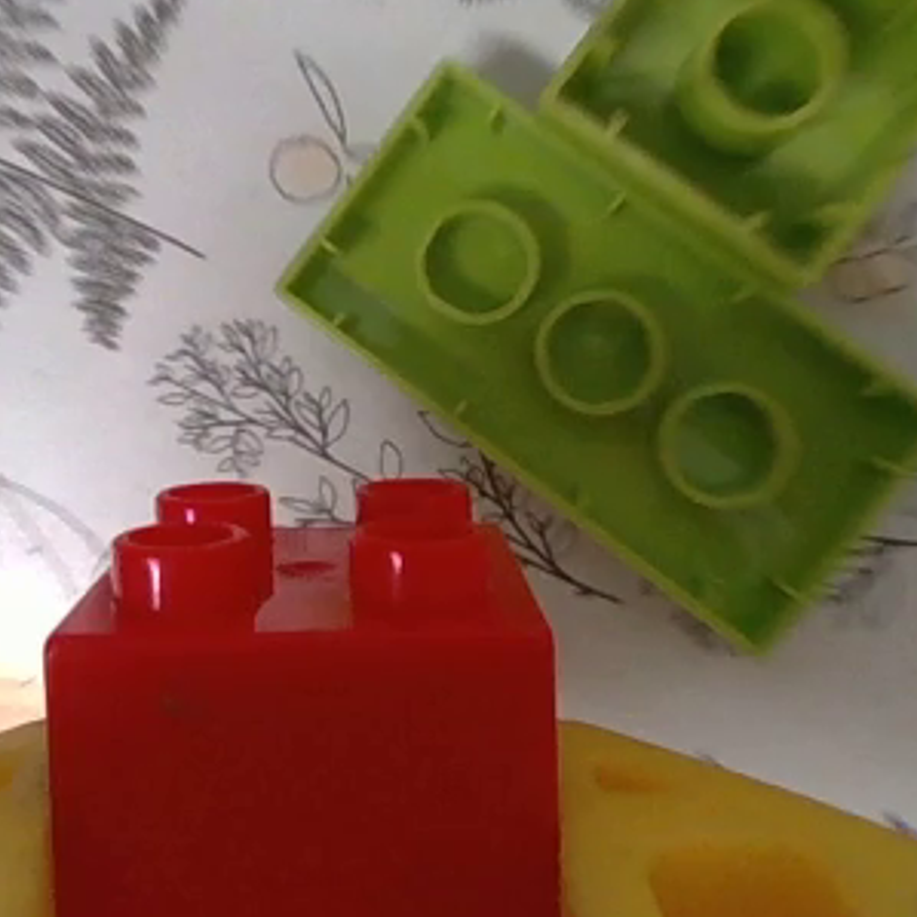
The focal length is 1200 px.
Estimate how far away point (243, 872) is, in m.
0.075
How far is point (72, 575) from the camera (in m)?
0.148
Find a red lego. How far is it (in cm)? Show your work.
Pixel: (305, 817)
Endpoints: (49, 781), (552, 767)
Span in the image = sqrt((552 - 49)^2 + (781 - 767)^2) = 503 px
Real span ≈ 3.1 cm
Distance = focal length * real span / span in the image = 1200 * 3.1 / 503 = 7.4 cm
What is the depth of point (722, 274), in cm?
12.3
